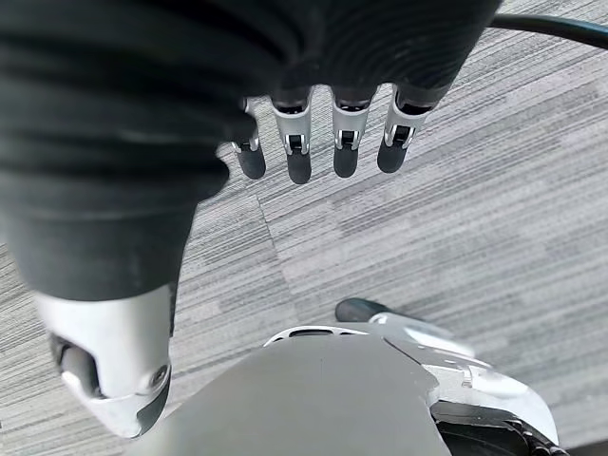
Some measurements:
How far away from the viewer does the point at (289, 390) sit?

13.3 centimetres

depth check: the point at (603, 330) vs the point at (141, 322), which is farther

the point at (603, 330)

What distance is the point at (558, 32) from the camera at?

10.3 centimetres

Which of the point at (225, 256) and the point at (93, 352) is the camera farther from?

the point at (225, 256)

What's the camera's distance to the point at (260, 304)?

64.8 centimetres

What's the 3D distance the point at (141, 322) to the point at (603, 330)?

70.2 centimetres

